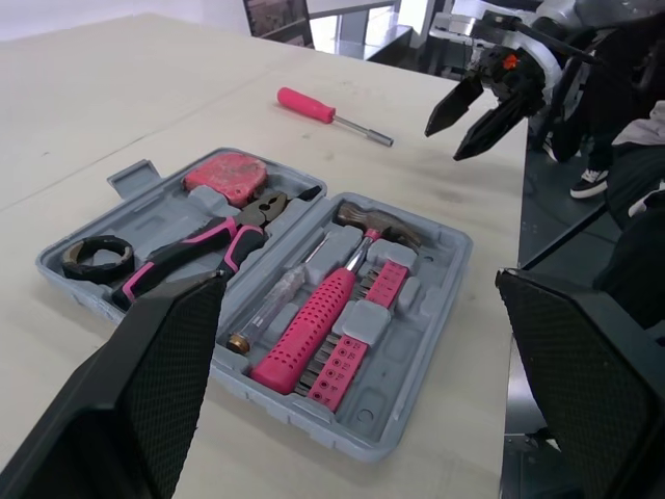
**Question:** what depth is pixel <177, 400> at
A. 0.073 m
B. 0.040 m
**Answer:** A

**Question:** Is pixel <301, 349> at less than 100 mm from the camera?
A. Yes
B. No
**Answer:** B

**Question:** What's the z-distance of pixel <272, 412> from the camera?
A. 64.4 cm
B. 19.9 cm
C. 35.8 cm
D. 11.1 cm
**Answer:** B

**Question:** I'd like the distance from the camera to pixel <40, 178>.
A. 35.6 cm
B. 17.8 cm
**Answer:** A

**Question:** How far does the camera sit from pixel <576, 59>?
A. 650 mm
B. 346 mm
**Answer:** B

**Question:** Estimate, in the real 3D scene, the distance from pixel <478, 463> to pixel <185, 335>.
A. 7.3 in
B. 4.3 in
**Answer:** A

